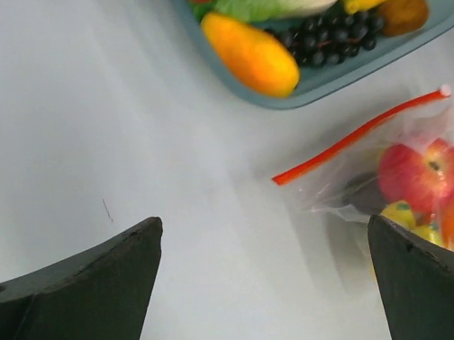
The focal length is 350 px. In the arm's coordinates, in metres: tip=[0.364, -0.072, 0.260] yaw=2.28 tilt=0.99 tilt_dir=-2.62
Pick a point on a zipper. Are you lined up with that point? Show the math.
Zipper: at (360, 136)
Where the gripper would land if lowered straight down: (205, 215)
Offset right in the image: about 0.169 m
Offset up in the image: about 0.089 m
Image right, in the arm's axes = (cos(yaw), sin(yaw)) = (cos(2.28), sin(2.28)) = (-0.651, 0.759)
Image up, in the arm's axes = (-sin(yaw), cos(yaw)) = (-0.759, -0.651)
Move = offset right * image right + offset up * image up = 0.169 * (-0.651, 0.759) + 0.089 * (-0.759, -0.651) = (-0.178, 0.070) m
Target = tip + move = (0.364, -0.072) + (-0.178, 0.070) = (0.186, -0.002) m
Length of the move = sqrt((-0.178)^2 + 0.070^2) = 0.191 m
Lined up (within 0.02 m)? 0.191 >= 0.02, so no
